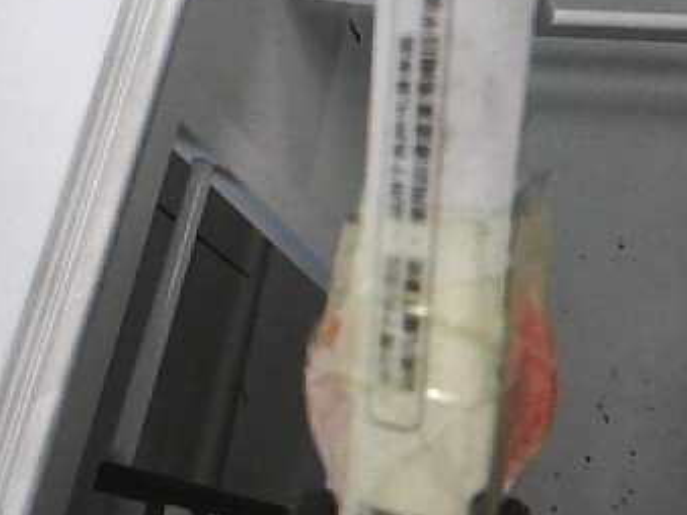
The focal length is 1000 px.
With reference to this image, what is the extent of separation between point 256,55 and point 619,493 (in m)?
0.713

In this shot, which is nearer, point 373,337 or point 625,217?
point 373,337

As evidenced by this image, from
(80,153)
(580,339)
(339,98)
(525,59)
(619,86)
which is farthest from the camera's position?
(619,86)

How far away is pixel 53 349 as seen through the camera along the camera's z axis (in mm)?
304

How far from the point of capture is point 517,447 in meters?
0.106

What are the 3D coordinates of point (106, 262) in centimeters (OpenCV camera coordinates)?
(-7.3, 0.2, 31.6)

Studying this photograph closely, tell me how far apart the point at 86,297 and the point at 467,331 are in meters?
0.236

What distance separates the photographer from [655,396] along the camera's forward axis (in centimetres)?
104.1

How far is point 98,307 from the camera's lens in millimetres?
317

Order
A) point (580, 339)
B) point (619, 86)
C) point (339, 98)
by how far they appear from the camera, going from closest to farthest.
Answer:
point (339, 98) → point (580, 339) → point (619, 86)

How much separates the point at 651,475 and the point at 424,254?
39.26 inches

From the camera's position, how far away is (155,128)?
0.331 meters

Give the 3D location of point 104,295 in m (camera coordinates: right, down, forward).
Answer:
(-0.074, 0.012, 0.318)

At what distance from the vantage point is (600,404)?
105.4cm

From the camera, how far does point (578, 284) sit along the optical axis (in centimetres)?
110.8

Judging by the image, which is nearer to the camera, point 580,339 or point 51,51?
point 51,51

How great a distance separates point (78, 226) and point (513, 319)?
0.778 ft

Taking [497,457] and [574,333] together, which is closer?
[497,457]

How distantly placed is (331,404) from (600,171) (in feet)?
3.585

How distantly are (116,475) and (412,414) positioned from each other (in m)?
0.336

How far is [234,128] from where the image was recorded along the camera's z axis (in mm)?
459

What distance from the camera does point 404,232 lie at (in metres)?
0.093

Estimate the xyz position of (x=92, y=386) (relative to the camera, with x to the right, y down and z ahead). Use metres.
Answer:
(-0.080, 0.041, 0.325)
